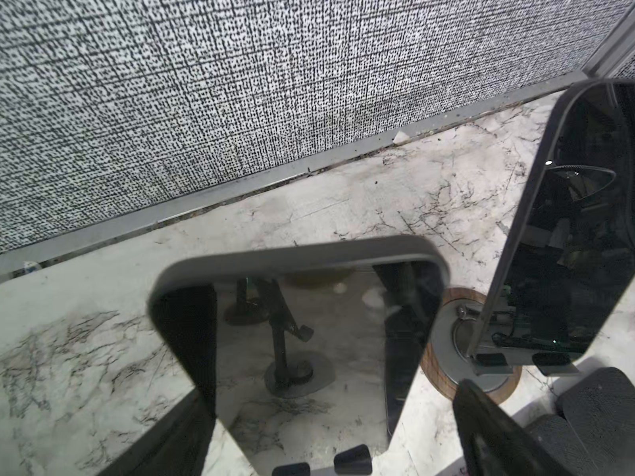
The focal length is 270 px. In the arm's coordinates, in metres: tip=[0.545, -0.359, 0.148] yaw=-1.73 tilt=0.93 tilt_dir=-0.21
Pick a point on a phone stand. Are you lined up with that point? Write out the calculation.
Phone stand: pixel (352, 456)
Going straight down, the gripper lands at: (331, 398)
Gap right in the image ≈ 0.017 m
Gap up in the image ≈ -0.029 m
Image right, in the arm's axes = (cos(yaw), sin(yaw)) = (cos(-1.73), sin(-1.73)) = (-0.159, -0.987)
Image up, in the arm's axes = (-sin(yaw), cos(yaw)) = (0.987, -0.159)
Move = gap right · image right + gap up · image up = 0.017 · (-0.159, -0.987) + (-0.029) · (0.987, -0.159) = (-0.031, -0.012) m
Target = tip + move = (0.545, -0.359) + (-0.031, -0.012) = (0.514, -0.371) m
Distance to move = √((-0.031)² + (-0.012)²) = 0.033 m
Lined up (within 0.02 m)? 0.033 ≥ 0.02, so no
